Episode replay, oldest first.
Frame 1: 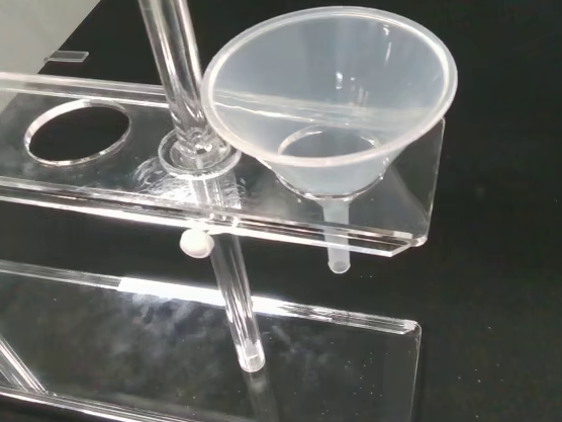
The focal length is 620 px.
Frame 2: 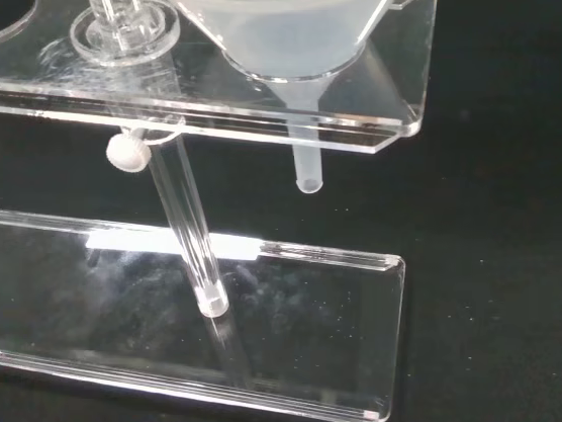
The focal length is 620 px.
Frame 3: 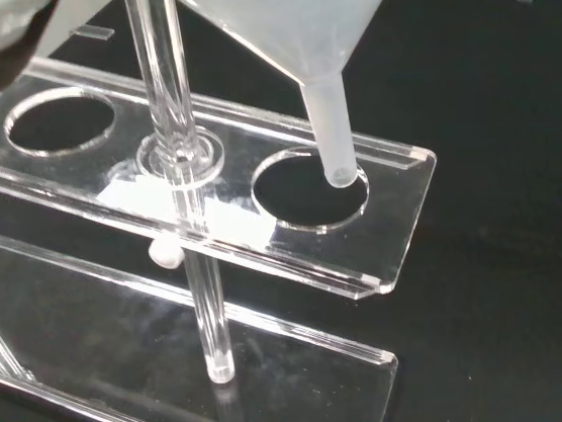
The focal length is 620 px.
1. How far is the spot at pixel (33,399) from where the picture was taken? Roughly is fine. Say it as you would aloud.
fifteen inches
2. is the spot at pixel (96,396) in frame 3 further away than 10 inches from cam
yep
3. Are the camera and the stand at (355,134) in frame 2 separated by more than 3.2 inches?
yep
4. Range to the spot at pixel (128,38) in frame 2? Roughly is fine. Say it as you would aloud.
eight inches
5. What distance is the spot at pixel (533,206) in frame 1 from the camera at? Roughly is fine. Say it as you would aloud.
eighteen inches
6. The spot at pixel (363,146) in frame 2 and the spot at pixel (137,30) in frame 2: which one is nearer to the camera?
the spot at pixel (363,146) in frame 2
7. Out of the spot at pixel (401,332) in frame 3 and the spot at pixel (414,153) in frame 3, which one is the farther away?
the spot at pixel (401,332) in frame 3
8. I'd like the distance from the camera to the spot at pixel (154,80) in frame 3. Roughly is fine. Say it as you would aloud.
nine inches
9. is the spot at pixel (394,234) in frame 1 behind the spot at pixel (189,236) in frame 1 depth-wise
nope
